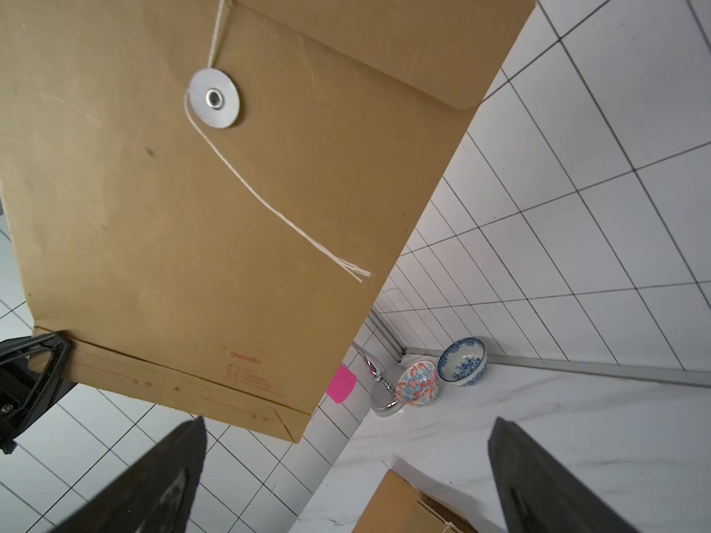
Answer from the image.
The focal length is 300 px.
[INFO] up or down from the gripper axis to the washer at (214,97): up
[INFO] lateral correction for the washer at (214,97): left
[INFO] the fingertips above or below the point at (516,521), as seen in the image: above
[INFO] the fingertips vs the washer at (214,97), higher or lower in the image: lower
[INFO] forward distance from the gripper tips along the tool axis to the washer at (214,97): 4 in
